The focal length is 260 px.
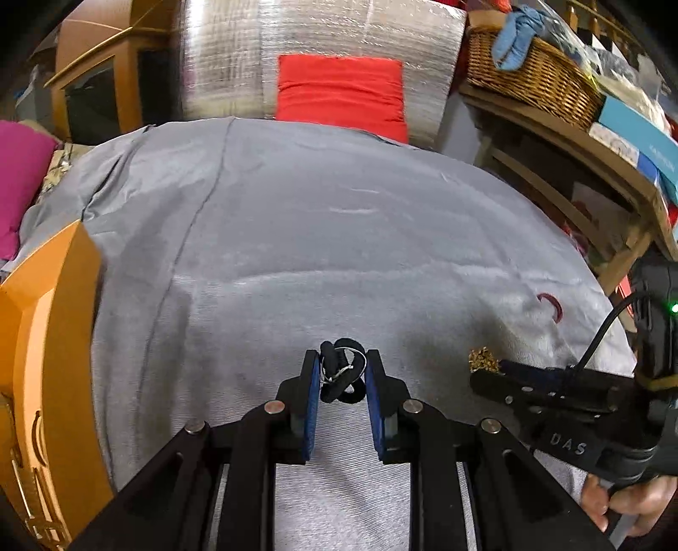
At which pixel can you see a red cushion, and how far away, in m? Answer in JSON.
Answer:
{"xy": [341, 91], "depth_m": 0.607}

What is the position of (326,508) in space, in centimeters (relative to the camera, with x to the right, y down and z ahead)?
(-0.7, 13.4, 12.0)

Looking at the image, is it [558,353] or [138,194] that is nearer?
[558,353]

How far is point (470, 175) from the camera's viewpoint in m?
0.525

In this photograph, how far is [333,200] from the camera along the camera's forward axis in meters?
0.351

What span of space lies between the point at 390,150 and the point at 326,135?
0.520 feet

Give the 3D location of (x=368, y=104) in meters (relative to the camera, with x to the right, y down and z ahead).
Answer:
(0.089, -0.545, 0.619)

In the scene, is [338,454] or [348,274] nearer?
[338,454]

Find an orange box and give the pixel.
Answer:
(40, 368)

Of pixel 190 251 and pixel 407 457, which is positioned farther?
pixel 190 251

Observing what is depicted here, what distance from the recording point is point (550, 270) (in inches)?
12.26

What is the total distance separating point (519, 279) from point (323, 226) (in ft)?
0.862

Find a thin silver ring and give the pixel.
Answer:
[341,372]

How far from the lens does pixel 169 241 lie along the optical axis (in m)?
0.267

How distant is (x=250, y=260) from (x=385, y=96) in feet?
2.328

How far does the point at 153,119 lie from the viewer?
0.576 metres

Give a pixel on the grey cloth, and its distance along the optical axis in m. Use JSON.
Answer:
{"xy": [321, 237], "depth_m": 0.290}

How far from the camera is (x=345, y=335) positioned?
0.207 metres

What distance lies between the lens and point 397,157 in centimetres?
50.2

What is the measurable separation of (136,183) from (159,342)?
401mm

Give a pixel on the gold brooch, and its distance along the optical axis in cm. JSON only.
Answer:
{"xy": [483, 360], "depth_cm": 17.6}

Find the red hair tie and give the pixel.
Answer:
(555, 303)

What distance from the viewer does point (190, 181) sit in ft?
1.264
